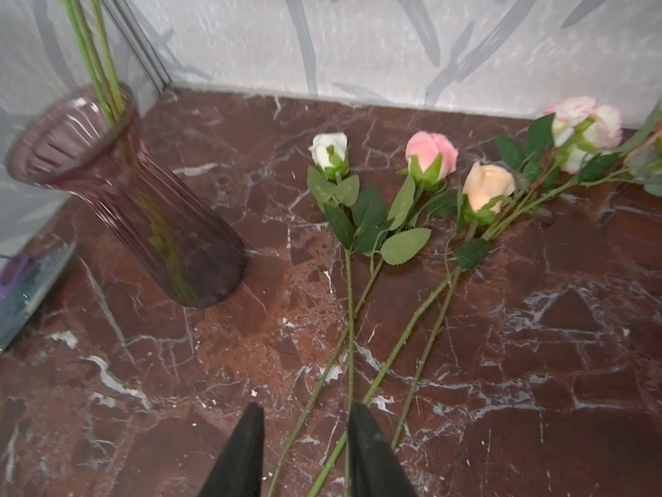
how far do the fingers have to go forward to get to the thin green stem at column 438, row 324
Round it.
about 16 cm
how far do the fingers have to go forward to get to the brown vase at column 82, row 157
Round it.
about 14 cm
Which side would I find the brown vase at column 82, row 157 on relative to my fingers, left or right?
left
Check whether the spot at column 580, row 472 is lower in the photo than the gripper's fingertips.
yes
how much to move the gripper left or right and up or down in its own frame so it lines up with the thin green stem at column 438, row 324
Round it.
right: 13 cm, down: 11 cm
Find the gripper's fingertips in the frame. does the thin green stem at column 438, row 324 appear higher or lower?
higher
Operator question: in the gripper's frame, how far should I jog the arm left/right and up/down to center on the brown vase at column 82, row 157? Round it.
left: 14 cm, up: 4 cm
